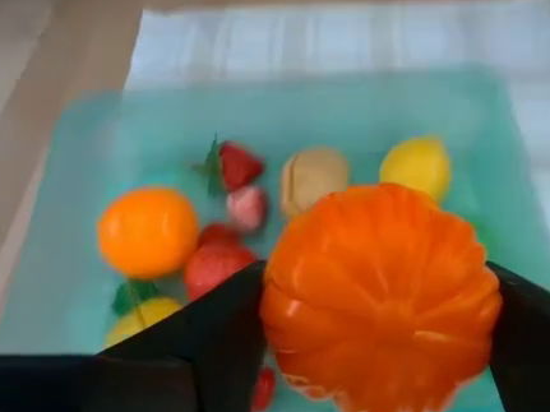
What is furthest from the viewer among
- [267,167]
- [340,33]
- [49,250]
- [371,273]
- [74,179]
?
[340,33]

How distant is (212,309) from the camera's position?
8.0 cm

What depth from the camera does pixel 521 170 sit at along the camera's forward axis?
19.8 cm

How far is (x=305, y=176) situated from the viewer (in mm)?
245

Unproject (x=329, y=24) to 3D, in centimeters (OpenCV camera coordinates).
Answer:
(4.8, -15.7, 35.7)

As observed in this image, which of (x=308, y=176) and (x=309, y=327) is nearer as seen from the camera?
(x=309, y=327)

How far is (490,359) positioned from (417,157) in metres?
0.168

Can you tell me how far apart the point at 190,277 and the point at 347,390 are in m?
0.162

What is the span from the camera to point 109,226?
0.777 feet

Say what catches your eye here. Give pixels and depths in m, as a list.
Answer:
- yellow toy lemon (416, 169): 0.236 m
- ribbed orange toy pumpkin (378, 301): 0.074 m
- smooth orange toy fruit (146, 230): 0.235 m
- red toy strawberry (239, 167): 0.271 m

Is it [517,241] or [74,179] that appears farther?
[74,179]

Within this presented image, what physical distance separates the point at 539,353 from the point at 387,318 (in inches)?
1.09

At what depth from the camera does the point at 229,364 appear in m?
0.081

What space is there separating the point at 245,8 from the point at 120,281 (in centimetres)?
26.1

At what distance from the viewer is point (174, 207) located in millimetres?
243

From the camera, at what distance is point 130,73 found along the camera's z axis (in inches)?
14.27

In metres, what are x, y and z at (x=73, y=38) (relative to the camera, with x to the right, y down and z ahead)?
(-0.177, -0.149, 0.394)

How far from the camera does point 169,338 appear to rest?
6.9 centimetres
